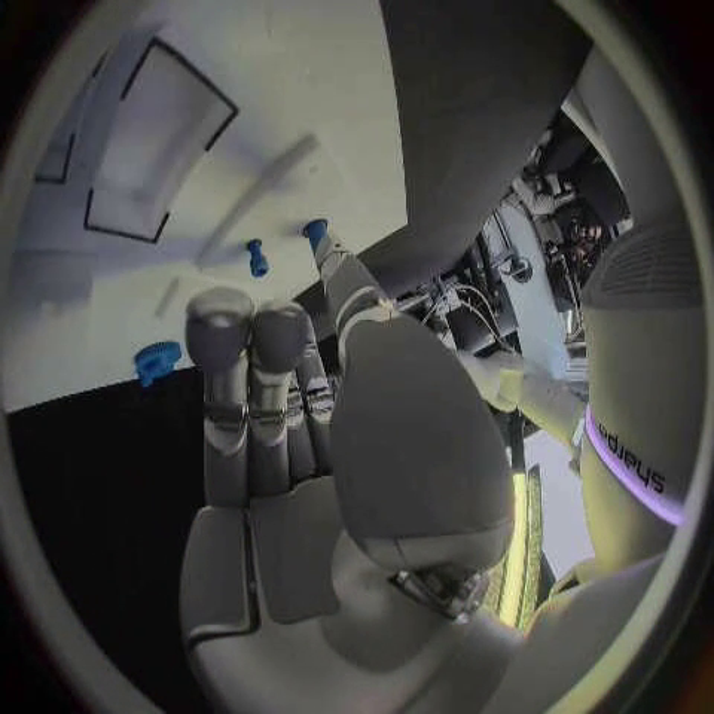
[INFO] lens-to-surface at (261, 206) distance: 11 centimetres
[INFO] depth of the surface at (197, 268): 12 centimetres
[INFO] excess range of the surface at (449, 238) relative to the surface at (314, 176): 24 centimetres
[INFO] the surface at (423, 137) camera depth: 11 centimetres
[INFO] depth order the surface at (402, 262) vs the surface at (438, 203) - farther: the surface at (402, 262)
